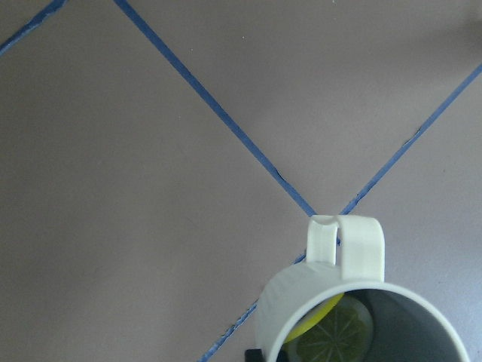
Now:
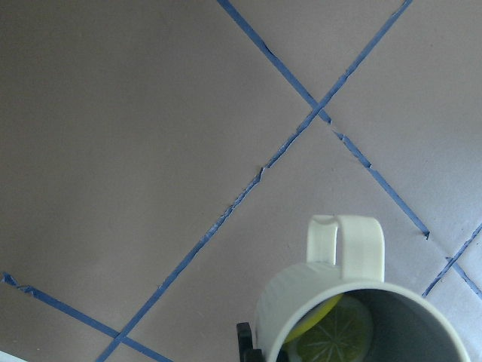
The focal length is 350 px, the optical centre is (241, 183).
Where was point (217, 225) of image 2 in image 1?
[217, 344]
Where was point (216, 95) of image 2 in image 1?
[226, 218]
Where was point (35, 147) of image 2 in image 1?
[43, 266]
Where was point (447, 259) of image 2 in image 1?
out of view
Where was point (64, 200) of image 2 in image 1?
[65, 317]
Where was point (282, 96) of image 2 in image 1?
[291, 219]
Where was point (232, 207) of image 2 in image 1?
[234, 327]
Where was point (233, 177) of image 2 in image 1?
[237, 297]
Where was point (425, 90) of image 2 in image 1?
[438, 213]
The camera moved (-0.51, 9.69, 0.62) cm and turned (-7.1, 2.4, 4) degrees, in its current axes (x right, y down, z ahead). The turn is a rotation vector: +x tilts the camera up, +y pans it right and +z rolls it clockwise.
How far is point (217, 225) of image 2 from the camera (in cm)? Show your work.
In image 1: (217, 344)
Lens distortion: small
Corrected for the turn = (217, 344) rotated by (7.1, -2.4, -4) degrees = (213, 296)
Shift in y = 296 - 225 = 71 px
Pixels from centre = 296 - 183 = 113 px
Depth = (focal length * move down - pixels from centre * move ahead) / shift = (350 * 9.69 - 113 * 0.62) / 71 = (3391.5 - 70.06) / 71 = 3321.44 / 71 = 46.8 cm
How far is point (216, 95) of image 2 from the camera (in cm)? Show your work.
In image 1: (226, 218)
Lens distortion: small
Corrected for the turn = (226, 218) rotated by (7.1, -2.4, -4) degrees = (212, 176)
Shift in y = 176 - 95 = 81 px
Pixels from centre = 176 - 183 = -7 px
Depth = (focal length * move down - pixels from centre * move ahead) / shift = (350 * 9.69 - (-7) * 0.62) / 81 = (3391.5 - (-4.34)) / 81 = 3395.84 / 81 = 41.9 cm
